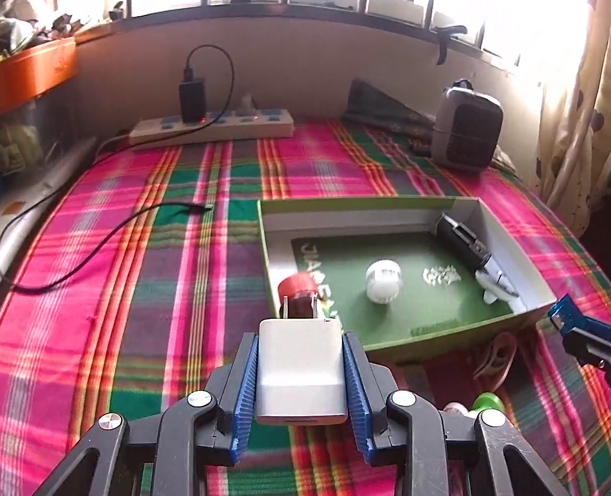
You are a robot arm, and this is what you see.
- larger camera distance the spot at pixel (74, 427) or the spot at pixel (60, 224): the spot at pixel (60, 224)
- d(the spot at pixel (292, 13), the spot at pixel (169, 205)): 39.6 cm
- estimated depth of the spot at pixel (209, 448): 6.0 cm
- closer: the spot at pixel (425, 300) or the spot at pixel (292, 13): the spot at pixel (425, 300)
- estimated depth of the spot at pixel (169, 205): 28.9 cm
